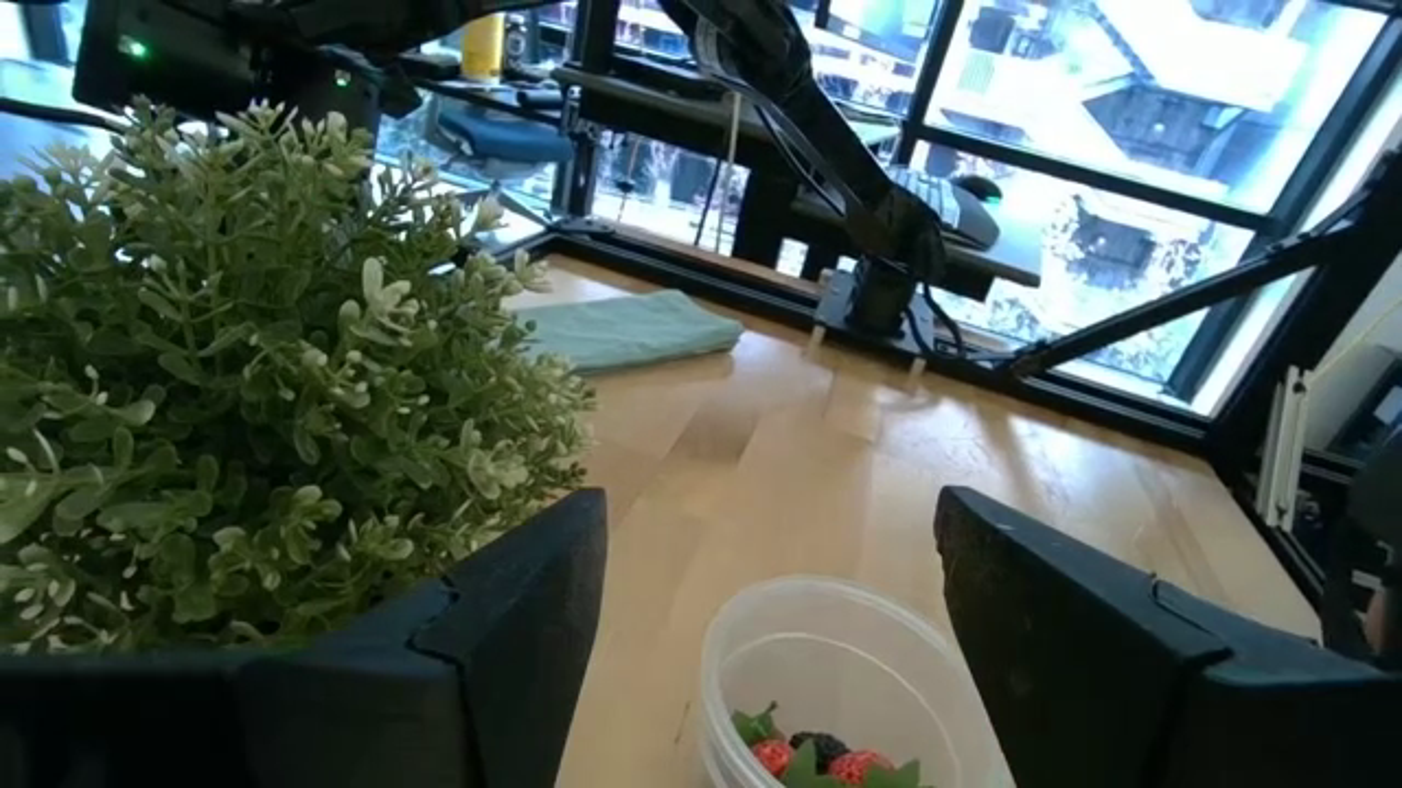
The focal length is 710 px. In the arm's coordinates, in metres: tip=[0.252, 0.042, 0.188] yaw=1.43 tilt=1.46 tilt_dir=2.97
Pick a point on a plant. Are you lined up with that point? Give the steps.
Plant: at (290, 419)
Spot straight below the gripper: below the image
Error right in the image ≈ -0.106 m
Error up in the image ≈ 0.063 m
Image right, in the arm's axes = (cos(yaw), sin(yaw)) = (cos(1.43), sin(1.43)) = (0.140, 0.990)
Image up, in the arm's axes = (-sin(yaw), cos(yaw)) = (-0.990, 0.140)
Move = error right · image right + error up · image up = -0.106 · (0.140, 0.990) + 0.063 · (-0.990, 0.140) = (-0.077, -0.096) m
Goal = tip + move = (0.252, 0.042) + (-0.077, -0.096) = (0.175, -0.054) m
Distance to move = √((-0.077)² + (-0.096)²) = 0.123 m
Lined up (within 0.02 m)? 0.123 ≥ 0.02, so no
